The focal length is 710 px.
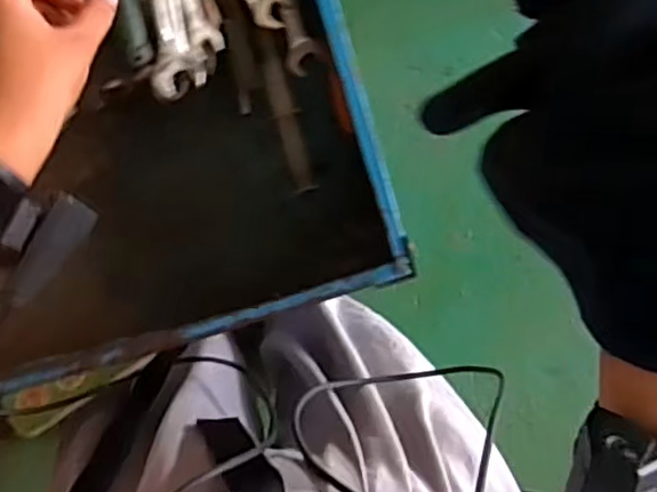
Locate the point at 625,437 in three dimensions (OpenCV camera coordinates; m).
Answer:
(0.110, 0.071, 0.267)

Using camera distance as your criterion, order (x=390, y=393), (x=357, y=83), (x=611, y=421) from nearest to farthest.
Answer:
(x=611, y=421) → (x=357, y=83) → (x=390, y=393)

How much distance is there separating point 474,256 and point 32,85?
1011 mm

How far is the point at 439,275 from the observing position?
135.0 cm

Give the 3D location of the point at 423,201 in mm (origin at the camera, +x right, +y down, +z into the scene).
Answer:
(181, -86, 1349)

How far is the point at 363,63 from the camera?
4.618ft

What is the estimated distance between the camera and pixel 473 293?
1.302m

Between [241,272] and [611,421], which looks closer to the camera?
[611,421]

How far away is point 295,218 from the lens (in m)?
0.653

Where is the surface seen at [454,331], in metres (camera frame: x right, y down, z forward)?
(0.234, 0.158, 1.334)

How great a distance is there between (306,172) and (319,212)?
0.047 meters

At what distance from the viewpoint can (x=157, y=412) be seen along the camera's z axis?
0.569 meters

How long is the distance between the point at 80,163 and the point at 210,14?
17.4 centimetres

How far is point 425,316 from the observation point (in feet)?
4.507

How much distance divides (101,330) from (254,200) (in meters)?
0.180

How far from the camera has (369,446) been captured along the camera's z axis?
1.607 ft

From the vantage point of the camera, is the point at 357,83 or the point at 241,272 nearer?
the point at 357,83

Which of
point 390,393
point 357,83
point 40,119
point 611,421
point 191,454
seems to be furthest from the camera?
point 390,393

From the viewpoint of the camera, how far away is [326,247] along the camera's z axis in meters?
0.650

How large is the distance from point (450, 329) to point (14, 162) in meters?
1.056

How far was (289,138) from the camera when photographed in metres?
0.605

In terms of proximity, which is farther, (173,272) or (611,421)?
(173,272)

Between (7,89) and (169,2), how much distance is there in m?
0.182
